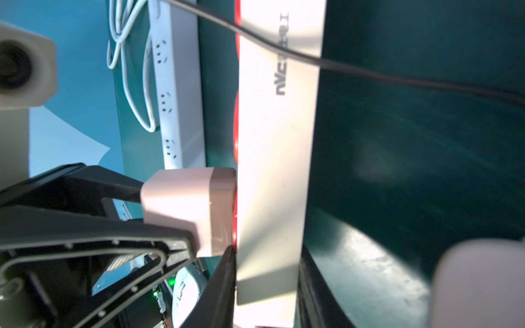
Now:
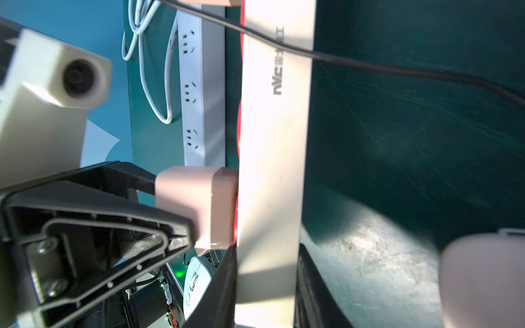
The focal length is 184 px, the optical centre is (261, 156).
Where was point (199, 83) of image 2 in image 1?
[173, 93]
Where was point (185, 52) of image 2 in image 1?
[159, 61]
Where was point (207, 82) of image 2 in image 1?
[180, 91]
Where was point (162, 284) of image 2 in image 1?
[155, 292]
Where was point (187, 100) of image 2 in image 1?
[164, 110]
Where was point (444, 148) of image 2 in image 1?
[402, 153]
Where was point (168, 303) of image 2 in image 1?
[162, 312]
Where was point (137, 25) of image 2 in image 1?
[118, 33]
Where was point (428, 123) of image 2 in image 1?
[387, 129]
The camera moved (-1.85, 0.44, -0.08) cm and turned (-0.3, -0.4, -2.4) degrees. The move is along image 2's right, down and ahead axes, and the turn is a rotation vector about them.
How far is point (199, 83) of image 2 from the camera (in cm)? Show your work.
In image 1: (173, 93)
Lens distortion: small
Corrected for the turn = (173, 93) rotated by (0.3, 0.4, 2.4) degrees = (177, 89)
Shift in x = 177 − 199 = -22 px
Pixels from centre = 177 − 261 = -84 px
Depth = (focal length × move right − pixels from centre × move ahead) / shift = (184 × (-1.85) − (-84) × (-0.08)) / (-22) = (-340.4 − 6.72) / (-22) = -347.12 / (-22) = 15.8 cm
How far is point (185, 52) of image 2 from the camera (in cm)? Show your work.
In image 1: (159, 61)
Lens distortion: small, but non-square pixels can throw off triangulation
Estimated depth ≈ 16.9 cm
